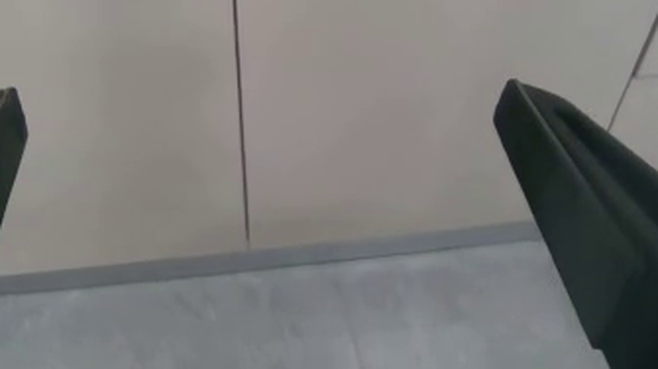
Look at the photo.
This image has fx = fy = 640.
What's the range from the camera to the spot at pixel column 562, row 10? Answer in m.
Maybe 0.63 metres.

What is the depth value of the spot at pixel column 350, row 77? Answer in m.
Roughly 0.64 metres from the viewpoint.

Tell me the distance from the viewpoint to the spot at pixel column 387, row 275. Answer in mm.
The spot at pixel column 387, row 275 sits about 943 millimetres away.

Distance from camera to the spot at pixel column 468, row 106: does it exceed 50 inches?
No.

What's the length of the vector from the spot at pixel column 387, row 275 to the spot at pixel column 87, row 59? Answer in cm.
~55 centimetres

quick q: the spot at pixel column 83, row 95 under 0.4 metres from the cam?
No.

